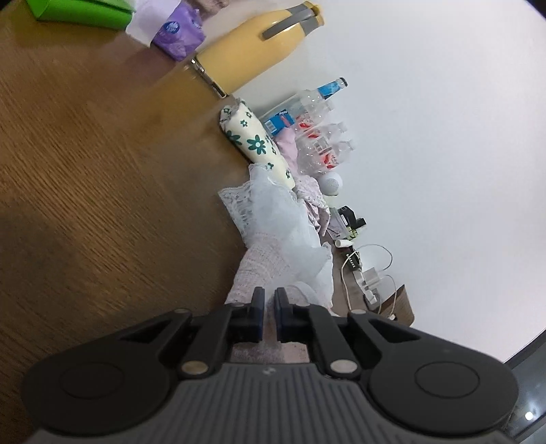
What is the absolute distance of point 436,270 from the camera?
1115 millimetres

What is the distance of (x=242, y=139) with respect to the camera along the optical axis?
0.381 meters

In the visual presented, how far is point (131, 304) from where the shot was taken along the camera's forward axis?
0.111 metres

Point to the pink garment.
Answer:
(263, 266)

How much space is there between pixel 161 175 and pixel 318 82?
63.6cm

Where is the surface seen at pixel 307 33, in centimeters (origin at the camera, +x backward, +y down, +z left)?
(-48.3, -48.3, -8.8)

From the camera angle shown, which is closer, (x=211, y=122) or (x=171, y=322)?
(x=171, y=322)

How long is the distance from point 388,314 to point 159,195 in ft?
3.631

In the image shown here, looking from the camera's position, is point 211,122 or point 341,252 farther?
point 341,252

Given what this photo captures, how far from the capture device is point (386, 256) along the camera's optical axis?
3.378 feet

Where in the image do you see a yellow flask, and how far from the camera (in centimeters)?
(260, 45), 46.2 centimeters

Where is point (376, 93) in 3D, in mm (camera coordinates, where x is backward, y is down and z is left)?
(-656, -424, -324)

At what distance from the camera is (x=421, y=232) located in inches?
38.39

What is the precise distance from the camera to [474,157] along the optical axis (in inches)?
30.04

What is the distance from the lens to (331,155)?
73.7 cm

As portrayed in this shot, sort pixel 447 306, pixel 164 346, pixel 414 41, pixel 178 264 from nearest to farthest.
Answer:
pixel 164 346 < pixel 178 264 < pixel 414 41 < pixel 447 306

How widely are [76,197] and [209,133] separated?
0.820 ft

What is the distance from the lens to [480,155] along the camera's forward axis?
75.6cm

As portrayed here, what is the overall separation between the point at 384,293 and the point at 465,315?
0.646 m
